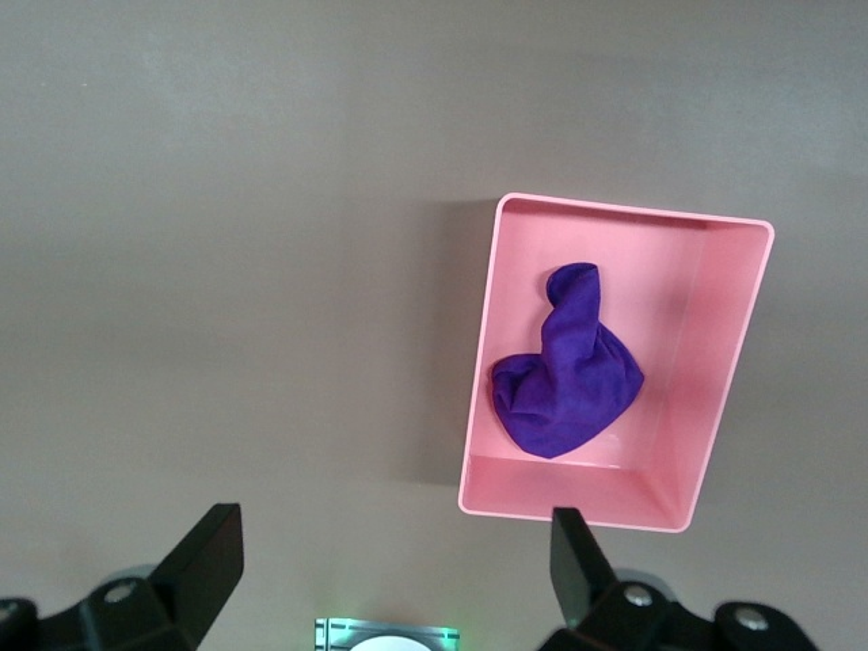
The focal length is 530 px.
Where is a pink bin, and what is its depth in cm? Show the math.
Pixel: (597, 495)
Edges: (594, 524), (636, 210)
Size in the image = sqrt((636 - 594)^2 + (524 - 210)^2) = 317 px
Actual size: about 33.3 cm
Depth = focal length * actual size / size in the image = 530 * 33.3 / 317 = 55.7 cm
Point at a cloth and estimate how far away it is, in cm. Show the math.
Pixel: (571, 385)
Edges: (491, 392), (616, 337)
Size in the image = sqrt((616 - 491)^2 + (392 - 337)^2) = 137 px
Actual size: about 15.2 cm
Depth = focal length * actual size / size in the image = 530 * 15.2 / 137 = 58.8 cm
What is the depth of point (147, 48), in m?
0.506
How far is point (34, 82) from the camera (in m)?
0.517
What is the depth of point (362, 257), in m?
0.564
